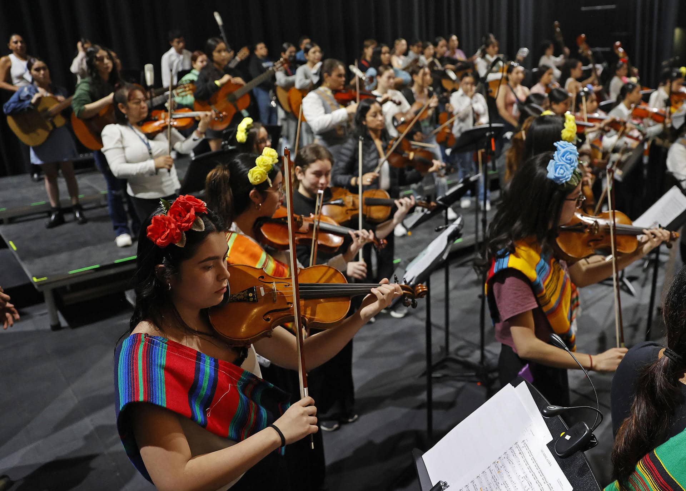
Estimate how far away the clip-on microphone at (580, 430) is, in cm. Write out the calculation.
Edge pixels: (550, 334), (591, 448)
Real size across the view ≈ 22.9 cm
Size in the image = √((591 − 550)² + (448 − 334)²) = 121 px
Focal length ≈ 540 px
Distance = focal length × real size ÷ size in the image = 540 × 22.9 ÷ 121 = 102.2 cm
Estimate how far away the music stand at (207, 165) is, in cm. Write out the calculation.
Edge pixels: (224, 149), (181, 194)
Real size across the view ≈ 36.4 cm
Size in the image = √((224 − 181)² + (194 − 149)²) = 62 px
Distance = focal length × real size ÷ size in the image = 540 × 36.4 ÷ 62 = 317.0 cm
